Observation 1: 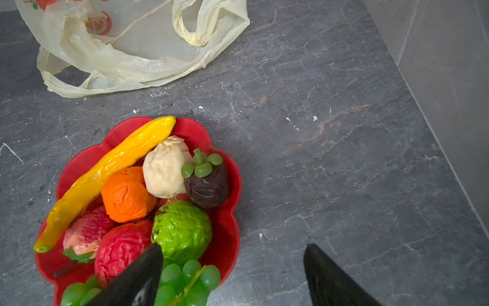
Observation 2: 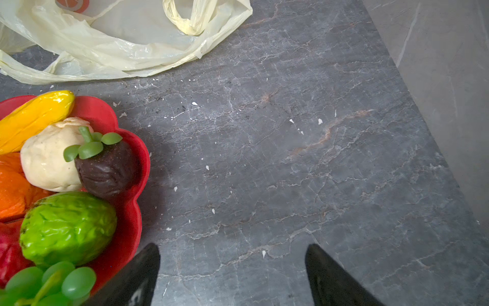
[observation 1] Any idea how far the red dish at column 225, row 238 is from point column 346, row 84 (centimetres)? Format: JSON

{"value_cm": 33.8}

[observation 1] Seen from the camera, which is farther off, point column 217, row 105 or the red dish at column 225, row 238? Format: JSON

{"value": "point column 217, row 105"}

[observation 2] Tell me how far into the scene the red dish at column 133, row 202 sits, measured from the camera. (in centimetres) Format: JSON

{"value_cm": 17.6}

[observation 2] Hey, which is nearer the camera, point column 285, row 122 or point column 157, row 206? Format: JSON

{"value": "point column 157, row 206"}

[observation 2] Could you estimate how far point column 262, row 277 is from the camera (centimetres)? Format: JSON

{"value_cm": 20.5}

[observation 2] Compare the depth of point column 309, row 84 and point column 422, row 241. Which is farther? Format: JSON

{"value": "point column 309, row 84"}

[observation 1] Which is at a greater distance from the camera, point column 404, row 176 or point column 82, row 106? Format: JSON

{"value": "point column 82, row 106"}

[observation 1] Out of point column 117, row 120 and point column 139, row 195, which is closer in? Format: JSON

{"value": "point column 139, row 195"}

